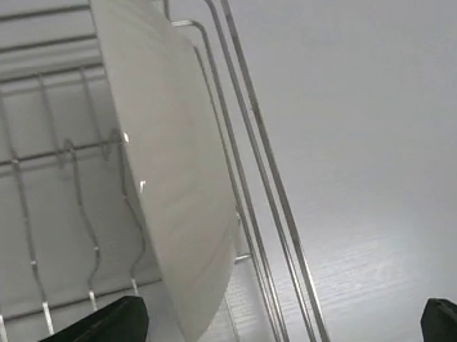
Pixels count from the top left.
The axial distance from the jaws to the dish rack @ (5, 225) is 167 millimetres.
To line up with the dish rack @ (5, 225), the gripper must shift left.
